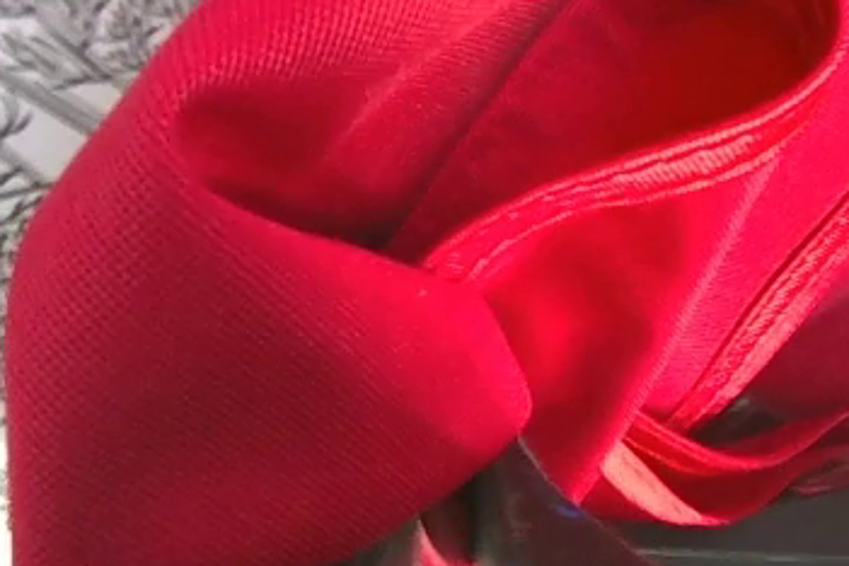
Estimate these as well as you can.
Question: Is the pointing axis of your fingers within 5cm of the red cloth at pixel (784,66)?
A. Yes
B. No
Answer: B.

